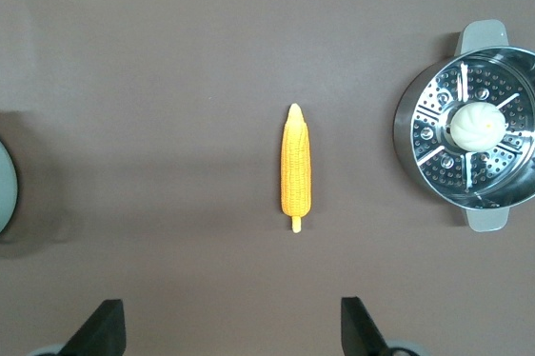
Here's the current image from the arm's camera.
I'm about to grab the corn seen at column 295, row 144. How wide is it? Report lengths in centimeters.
approximately 4.7 centimeters
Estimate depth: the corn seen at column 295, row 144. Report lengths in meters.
approximately 0.586 meters
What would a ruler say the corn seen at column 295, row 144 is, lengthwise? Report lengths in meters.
approximately 0.213 meters
